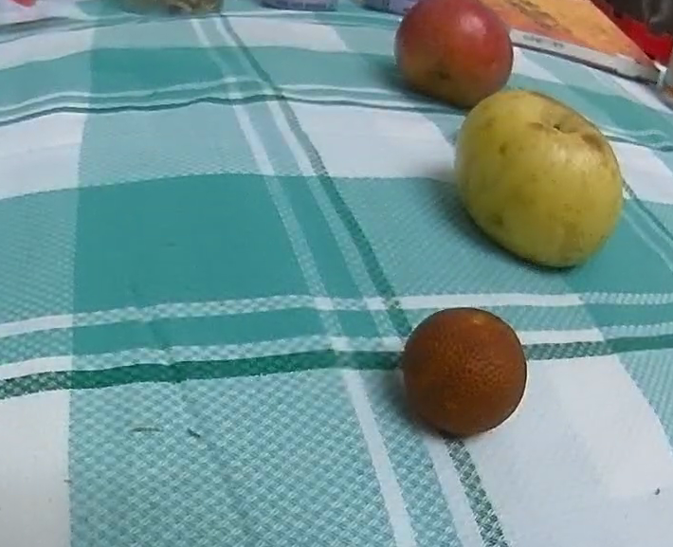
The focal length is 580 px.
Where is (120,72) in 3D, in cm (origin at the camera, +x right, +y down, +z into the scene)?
(-11.3, -11.9, 30.4)

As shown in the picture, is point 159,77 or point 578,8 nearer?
point 159,77

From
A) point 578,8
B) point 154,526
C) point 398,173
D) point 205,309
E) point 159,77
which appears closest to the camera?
point 154,526

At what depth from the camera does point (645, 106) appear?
1.502ft

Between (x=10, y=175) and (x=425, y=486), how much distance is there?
0.191m

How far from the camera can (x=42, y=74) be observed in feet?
0.990

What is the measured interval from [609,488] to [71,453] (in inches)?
5.41

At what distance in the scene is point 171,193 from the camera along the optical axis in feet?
0.677

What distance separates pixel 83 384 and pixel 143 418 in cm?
1.9

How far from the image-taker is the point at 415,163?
0.839ft

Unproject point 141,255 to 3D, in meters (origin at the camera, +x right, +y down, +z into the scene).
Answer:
(-0.060, -0.007, 0.177)

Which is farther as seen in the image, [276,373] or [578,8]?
[578,8]

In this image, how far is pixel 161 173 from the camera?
0.218 metres

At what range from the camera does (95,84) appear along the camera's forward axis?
0.944ft

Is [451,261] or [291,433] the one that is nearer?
[291,433]

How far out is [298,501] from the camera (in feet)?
0.393

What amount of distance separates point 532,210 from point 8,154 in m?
0.209

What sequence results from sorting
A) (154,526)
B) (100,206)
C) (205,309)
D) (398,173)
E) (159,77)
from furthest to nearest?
1. (159,77)
2. (398,173)
3. (100,206)
4. (205,309)
5. (154,526)

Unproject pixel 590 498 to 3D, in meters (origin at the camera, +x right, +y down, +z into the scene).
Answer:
(0.069, 0.053, 0.135)

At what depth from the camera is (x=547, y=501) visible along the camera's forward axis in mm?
132

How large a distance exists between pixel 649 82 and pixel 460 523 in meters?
0.591

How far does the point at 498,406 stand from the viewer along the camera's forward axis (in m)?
0.134

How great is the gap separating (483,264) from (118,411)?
13.3cm
